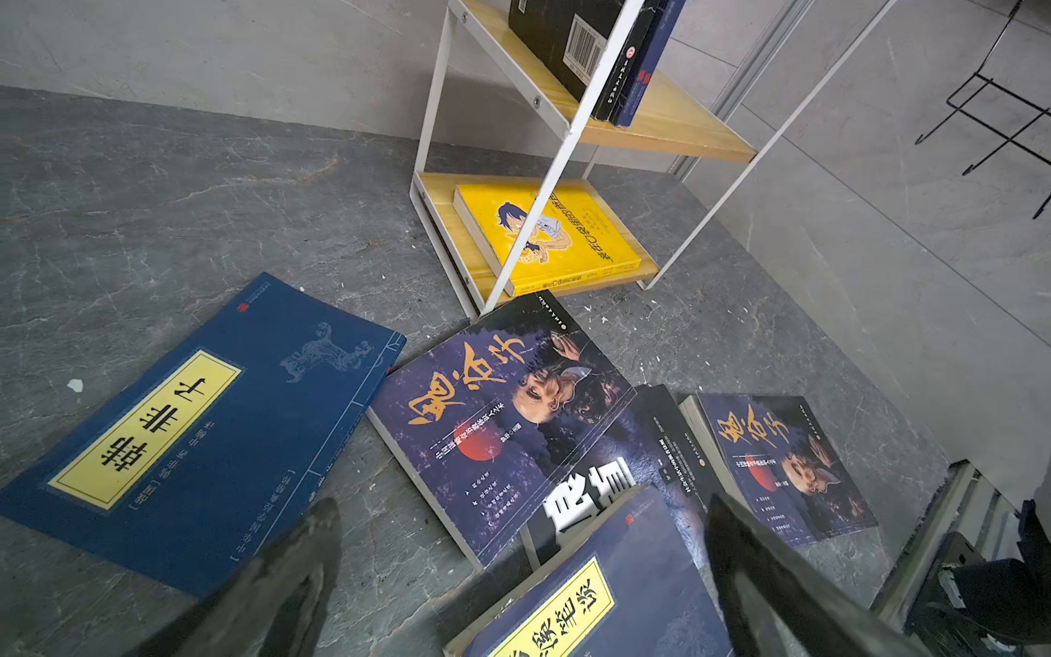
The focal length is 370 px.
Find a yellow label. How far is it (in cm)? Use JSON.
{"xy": [107, 468], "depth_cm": 20.7}
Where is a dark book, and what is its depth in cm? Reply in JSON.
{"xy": [498, 409], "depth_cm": 30.3}
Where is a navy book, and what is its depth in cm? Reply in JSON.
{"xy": [195, 466], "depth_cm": 22.3}
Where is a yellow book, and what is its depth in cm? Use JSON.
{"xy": [578, 249], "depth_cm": 44.3}
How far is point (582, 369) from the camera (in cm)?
35.9
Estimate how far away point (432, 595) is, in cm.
23.6
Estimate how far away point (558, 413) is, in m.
0.319
